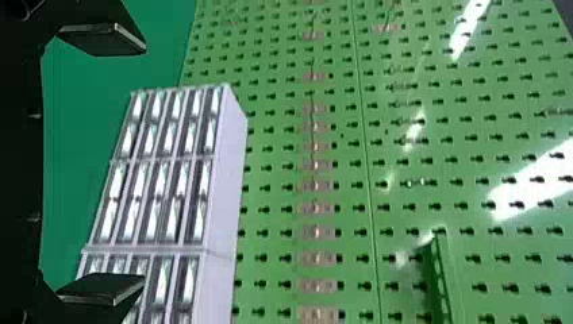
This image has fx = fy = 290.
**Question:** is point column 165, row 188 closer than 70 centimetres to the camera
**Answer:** yes

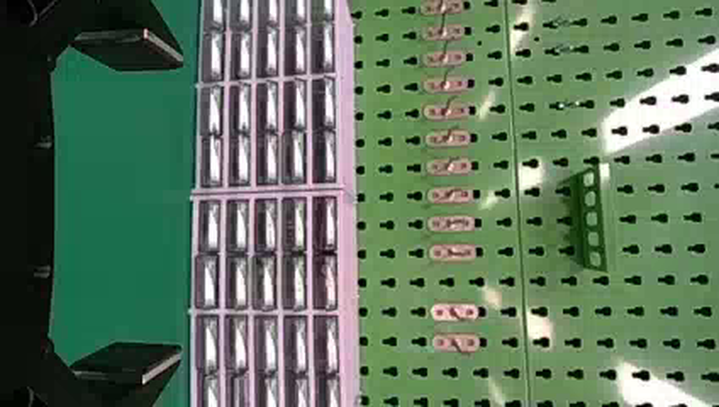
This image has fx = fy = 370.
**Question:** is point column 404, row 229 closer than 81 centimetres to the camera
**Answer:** yes

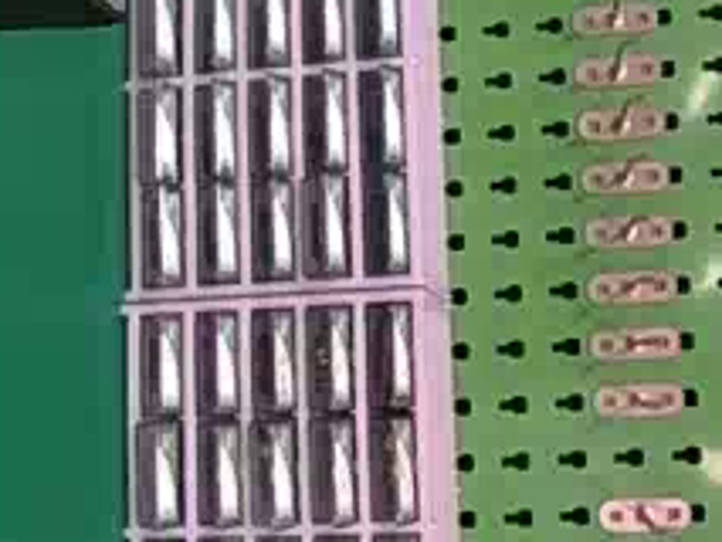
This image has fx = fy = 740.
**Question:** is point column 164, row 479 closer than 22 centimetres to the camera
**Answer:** no

